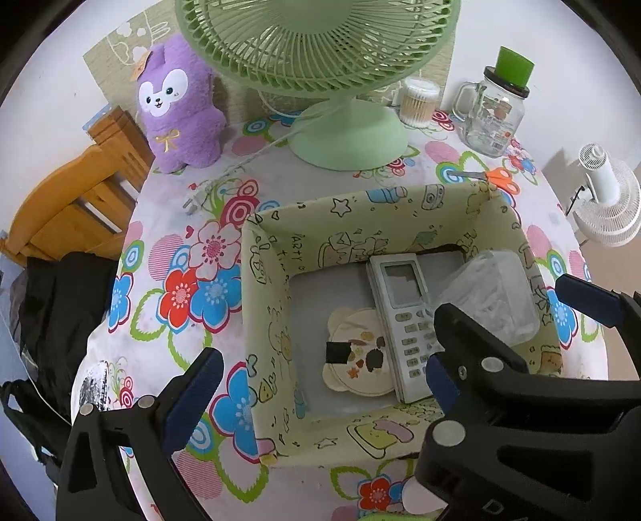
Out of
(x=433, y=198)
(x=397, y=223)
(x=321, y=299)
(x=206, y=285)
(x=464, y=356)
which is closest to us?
(x=464, y=356)

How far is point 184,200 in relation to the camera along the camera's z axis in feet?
0.971

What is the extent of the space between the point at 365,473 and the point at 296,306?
6.65 inches

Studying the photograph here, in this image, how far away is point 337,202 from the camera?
0.151 meters

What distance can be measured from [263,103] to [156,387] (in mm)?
441

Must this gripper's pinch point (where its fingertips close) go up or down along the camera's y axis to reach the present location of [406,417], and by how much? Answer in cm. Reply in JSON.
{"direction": "down", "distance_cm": 5.3}

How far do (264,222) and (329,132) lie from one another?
0.214m

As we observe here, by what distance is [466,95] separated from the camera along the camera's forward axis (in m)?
0.248

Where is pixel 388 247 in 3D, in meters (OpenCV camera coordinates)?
(0.055, -0.027, 0.202)

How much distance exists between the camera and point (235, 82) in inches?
11.06

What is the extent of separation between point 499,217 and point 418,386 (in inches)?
5.70

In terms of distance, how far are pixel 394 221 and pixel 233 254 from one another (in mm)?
173

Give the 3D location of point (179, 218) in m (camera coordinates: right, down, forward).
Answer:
(-0.194, -0.083, 0.284)

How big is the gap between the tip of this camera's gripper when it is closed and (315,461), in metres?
0.064

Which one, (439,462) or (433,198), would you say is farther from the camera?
(433,198)

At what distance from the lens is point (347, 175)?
28.6cm

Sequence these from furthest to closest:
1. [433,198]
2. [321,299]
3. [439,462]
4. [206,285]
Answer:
[206,285] > [321,299] > [433,198] > [439,462]

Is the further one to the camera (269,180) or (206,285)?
(269,180)

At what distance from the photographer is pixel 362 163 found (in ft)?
0.937

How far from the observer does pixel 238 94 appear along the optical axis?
0.995 feet

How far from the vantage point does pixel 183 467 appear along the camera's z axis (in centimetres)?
17.2

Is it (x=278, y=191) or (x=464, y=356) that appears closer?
(x=464, y=356)

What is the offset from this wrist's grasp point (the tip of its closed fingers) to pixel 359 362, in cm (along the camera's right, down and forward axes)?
(3.0, 3.1, 5.6)

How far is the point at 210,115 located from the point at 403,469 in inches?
18.65

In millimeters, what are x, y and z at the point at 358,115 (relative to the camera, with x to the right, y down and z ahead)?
(51, -240, 298)

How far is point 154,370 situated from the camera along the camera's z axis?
0.212m

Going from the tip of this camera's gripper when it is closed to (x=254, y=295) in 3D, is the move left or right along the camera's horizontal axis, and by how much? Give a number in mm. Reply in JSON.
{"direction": "left", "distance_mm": 38}
